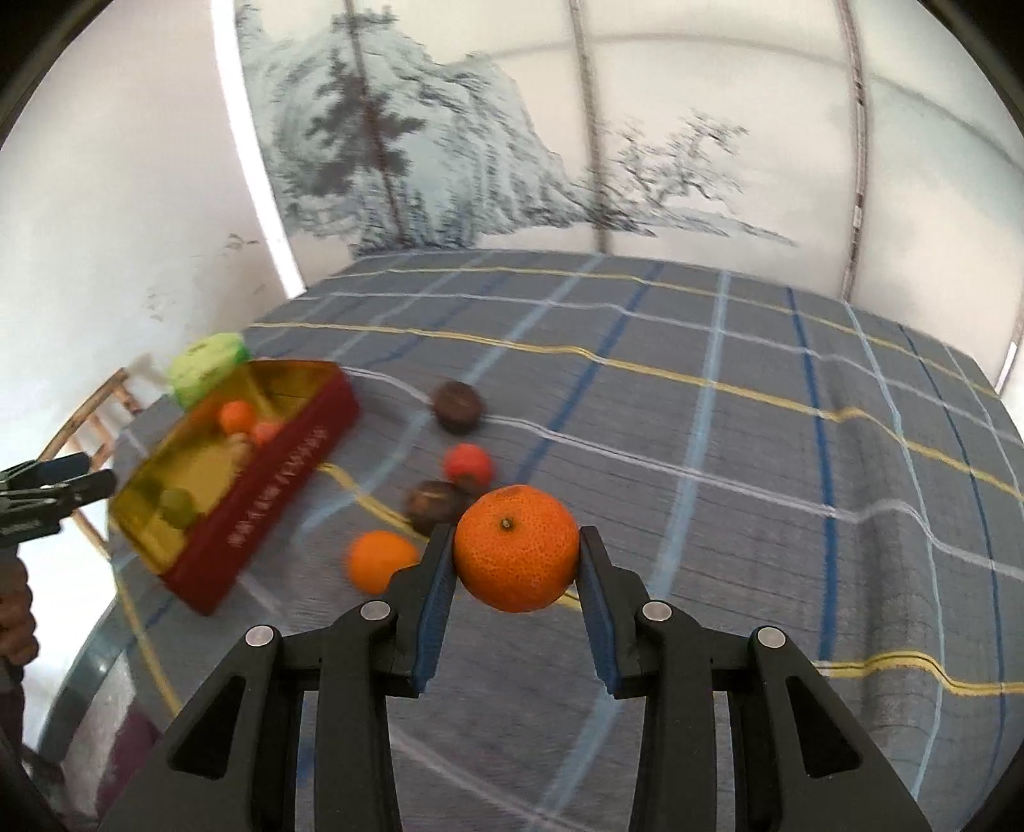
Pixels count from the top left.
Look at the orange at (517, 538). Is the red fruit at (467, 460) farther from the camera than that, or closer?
Farther
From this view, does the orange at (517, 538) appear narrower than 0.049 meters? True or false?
True
